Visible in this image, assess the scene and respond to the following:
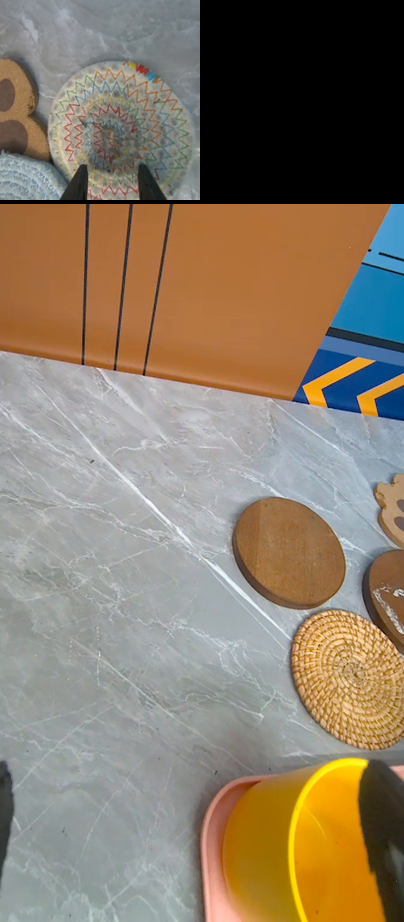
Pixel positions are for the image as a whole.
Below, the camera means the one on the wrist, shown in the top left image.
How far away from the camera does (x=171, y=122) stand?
94 millimetres

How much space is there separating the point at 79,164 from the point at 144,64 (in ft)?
0.282

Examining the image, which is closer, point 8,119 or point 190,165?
point 190,165

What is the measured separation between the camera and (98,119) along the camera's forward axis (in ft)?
0.344

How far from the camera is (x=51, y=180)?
113 mm

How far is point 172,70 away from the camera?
0.303 ft

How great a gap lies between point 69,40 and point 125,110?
0.221ft

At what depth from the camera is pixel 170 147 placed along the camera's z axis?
9.5 cm

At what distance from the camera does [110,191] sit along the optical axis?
106mm

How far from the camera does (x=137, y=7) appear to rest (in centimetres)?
9.5

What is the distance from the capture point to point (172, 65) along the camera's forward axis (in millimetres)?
92

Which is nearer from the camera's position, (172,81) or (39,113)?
(172,81)

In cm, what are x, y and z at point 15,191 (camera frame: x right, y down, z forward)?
(-6.4, 6.5, 11.9)

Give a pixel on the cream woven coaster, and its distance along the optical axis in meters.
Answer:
(119, 111), 0.100 meters

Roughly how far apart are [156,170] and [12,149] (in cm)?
11.7

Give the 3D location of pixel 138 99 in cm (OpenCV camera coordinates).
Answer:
(2.7, 0.0, 9.6)

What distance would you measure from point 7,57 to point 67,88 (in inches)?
2.55
